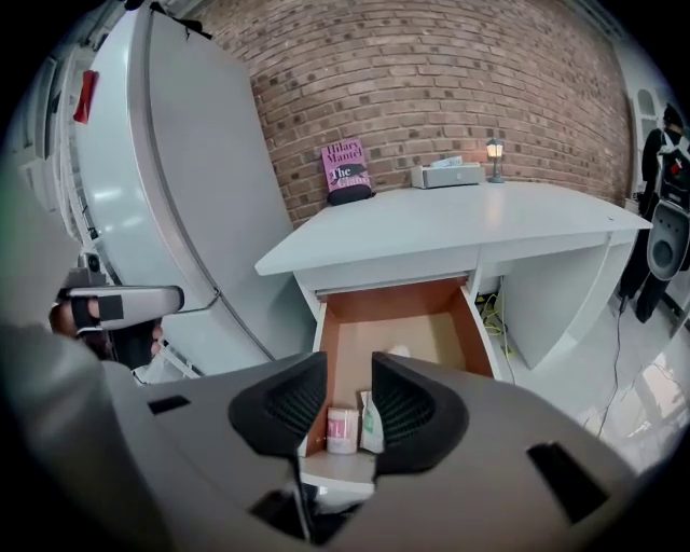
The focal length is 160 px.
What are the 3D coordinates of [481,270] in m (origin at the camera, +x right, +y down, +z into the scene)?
(0.230, -0.010, 0.239)

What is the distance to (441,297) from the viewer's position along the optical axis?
0.316m

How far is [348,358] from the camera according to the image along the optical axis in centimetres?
34.1

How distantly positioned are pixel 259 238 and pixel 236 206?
12.3cm

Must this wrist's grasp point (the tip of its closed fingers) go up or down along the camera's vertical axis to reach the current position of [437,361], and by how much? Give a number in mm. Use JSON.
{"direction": "down", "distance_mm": 126}

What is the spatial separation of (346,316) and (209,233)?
1.224 ft

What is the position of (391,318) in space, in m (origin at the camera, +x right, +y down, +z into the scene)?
(0.105, 0.105, 0.386)

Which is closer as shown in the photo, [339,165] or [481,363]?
[481,363]

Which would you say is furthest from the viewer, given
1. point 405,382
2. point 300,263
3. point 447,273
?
point 447,273

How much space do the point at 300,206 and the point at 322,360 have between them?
0.781m

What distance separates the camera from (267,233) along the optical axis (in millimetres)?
533

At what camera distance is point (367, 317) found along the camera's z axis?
0.380 meters

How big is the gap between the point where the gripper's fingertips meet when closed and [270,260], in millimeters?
183

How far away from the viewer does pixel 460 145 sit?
1.714ft

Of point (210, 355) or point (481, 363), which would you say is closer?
point (481, 363)

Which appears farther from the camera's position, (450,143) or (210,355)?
(450,143)

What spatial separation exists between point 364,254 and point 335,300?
16.9cm

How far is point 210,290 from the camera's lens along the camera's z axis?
0.940ft

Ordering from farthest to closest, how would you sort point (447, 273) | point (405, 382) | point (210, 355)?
point (210, 355) → point (447, 273) → point (405, 382)

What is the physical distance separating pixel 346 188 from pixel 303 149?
309mm

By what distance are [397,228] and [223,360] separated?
1.597 feet

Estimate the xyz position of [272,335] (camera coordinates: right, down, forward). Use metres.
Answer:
(-0.237, 0.187, 0.464)

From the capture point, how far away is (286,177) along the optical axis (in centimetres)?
66.7

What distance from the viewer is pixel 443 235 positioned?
0.178 metres

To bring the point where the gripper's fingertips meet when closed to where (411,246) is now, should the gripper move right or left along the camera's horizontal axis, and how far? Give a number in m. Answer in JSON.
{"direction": "right", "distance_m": 0.077}

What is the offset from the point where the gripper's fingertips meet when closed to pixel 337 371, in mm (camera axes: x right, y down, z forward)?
(-17, 156, 220)

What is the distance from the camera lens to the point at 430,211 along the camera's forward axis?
0.273m
